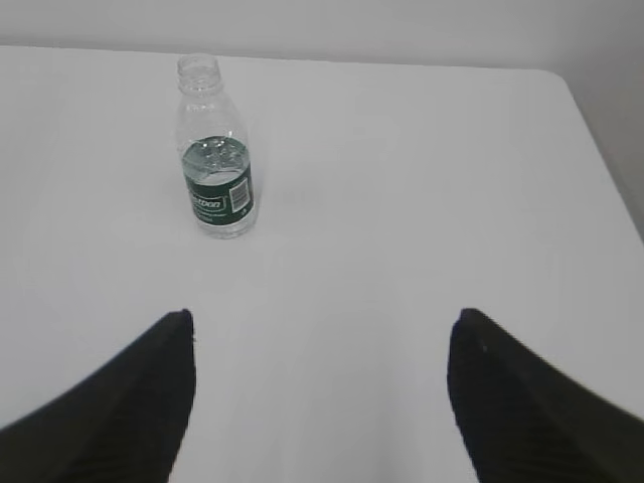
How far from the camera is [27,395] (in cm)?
37.6

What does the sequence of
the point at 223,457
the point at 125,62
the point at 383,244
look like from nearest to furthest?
the point at 223,457
the point at 383,244
the point at 125,62

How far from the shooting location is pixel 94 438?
0.072 metres

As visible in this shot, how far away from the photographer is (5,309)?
42.2 cm

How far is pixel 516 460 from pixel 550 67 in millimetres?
699

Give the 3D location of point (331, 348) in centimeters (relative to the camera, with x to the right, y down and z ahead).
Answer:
(0.6, 10.3, 40.6)

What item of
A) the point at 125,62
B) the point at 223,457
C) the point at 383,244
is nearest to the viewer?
the point at 223,457

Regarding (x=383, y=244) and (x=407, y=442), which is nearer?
(x=407, y=442)

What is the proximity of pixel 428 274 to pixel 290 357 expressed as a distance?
0.487 feet

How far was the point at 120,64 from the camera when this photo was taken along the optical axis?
654 millimetres

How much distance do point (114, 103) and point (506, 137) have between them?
0.471 metres

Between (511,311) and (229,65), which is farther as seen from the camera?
(229,65)

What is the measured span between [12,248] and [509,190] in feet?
1.620

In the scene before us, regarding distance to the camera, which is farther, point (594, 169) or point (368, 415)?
point (594, 169)

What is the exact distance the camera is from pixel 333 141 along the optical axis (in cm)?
57.2

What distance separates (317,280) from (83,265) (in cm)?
21.4

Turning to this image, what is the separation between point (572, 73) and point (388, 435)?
0.558m

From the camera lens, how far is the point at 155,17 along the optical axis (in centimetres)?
66.4

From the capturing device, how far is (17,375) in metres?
0.385

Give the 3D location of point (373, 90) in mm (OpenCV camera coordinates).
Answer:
(64, -172, 638)

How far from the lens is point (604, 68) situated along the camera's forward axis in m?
0.666

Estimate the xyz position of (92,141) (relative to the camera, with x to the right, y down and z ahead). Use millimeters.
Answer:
(-261, -92, 559)

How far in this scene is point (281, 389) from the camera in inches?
15.08
